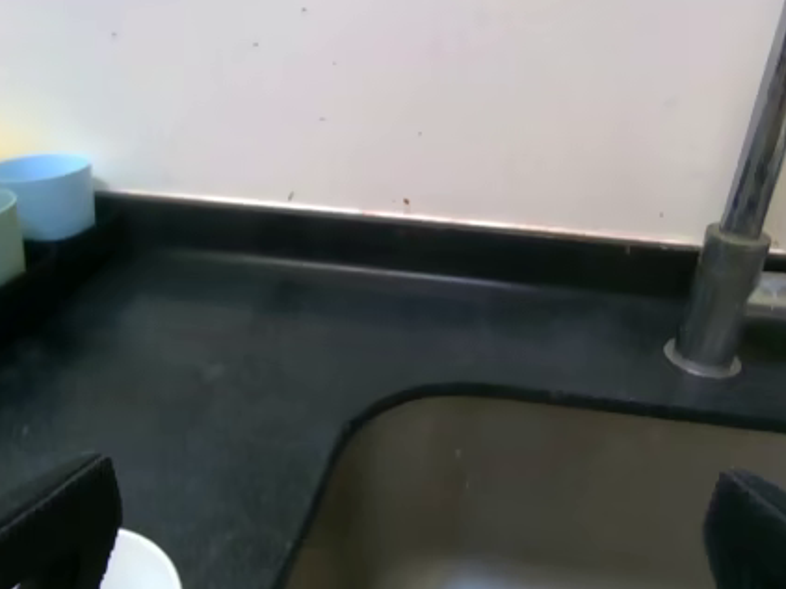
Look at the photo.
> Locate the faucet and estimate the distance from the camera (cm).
(751, 225), 36.8 cm
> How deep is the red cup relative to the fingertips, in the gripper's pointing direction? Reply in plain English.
I don't see a red cup.
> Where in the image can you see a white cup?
(134, 584)
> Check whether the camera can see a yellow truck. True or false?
False.
